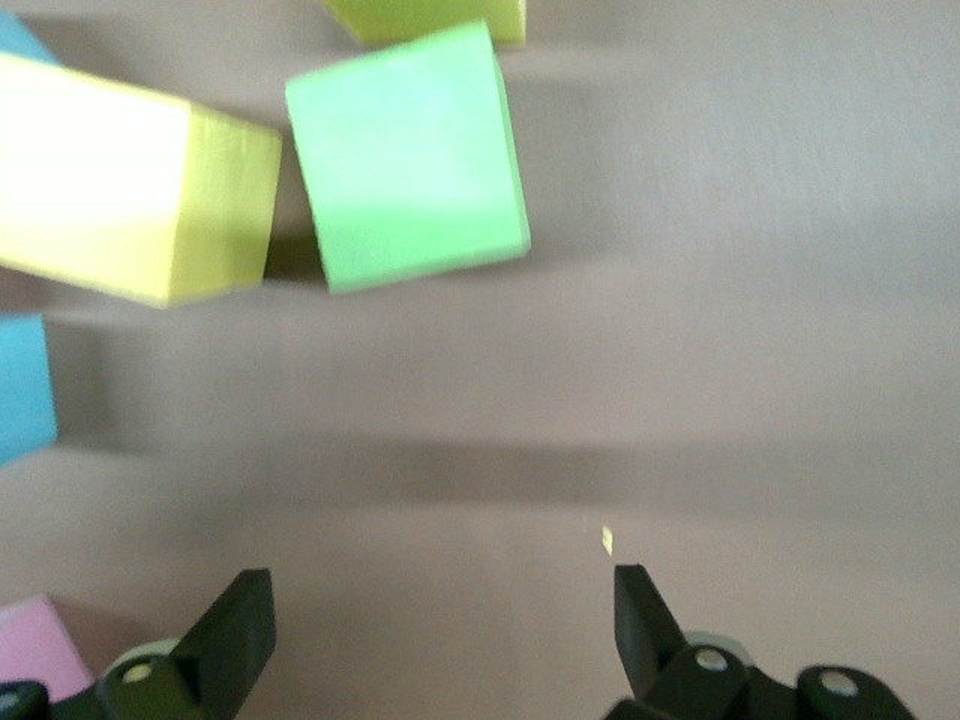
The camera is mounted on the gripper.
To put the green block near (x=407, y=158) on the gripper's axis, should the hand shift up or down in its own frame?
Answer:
Up.
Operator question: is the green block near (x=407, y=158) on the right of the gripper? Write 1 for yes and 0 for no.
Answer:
0
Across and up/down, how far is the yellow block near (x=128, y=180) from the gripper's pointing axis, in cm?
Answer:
Left: 9.3 cm, then up: 11.2 cm.
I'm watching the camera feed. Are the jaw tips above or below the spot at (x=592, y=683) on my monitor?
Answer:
Above.
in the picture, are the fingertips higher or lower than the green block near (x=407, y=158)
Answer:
Lower.
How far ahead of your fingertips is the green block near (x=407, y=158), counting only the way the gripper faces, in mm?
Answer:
Approximately 12 mm.
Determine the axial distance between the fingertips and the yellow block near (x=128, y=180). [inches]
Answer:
Approximately 0.8 in.
